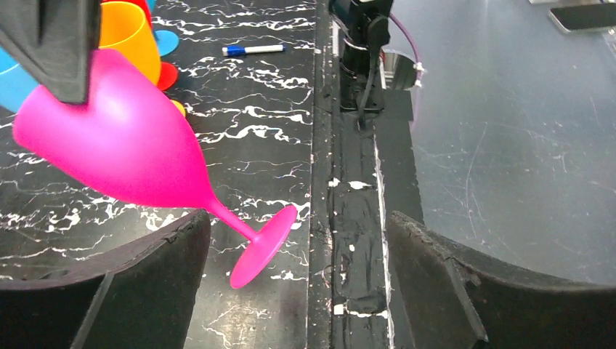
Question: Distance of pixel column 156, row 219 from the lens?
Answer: roughly 41.4 centimetres

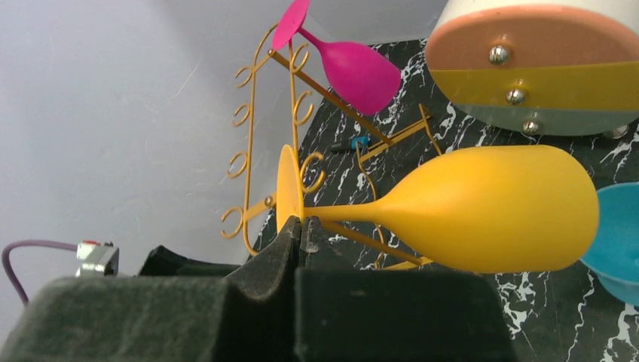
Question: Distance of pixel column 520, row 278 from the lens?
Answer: roughly 43.2 centimetres

